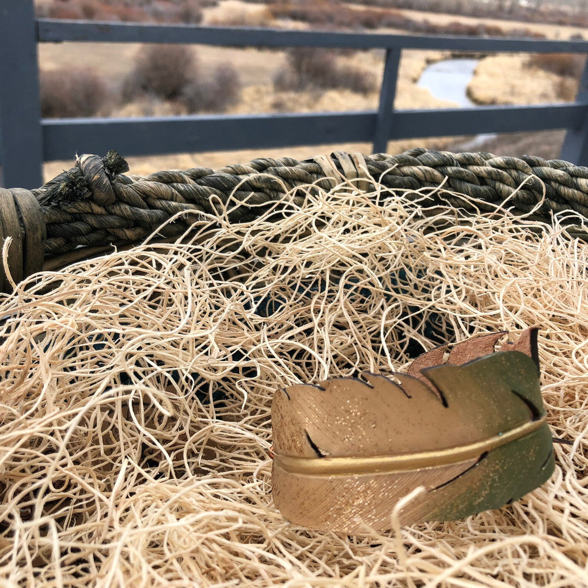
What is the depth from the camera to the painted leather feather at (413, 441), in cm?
28.0
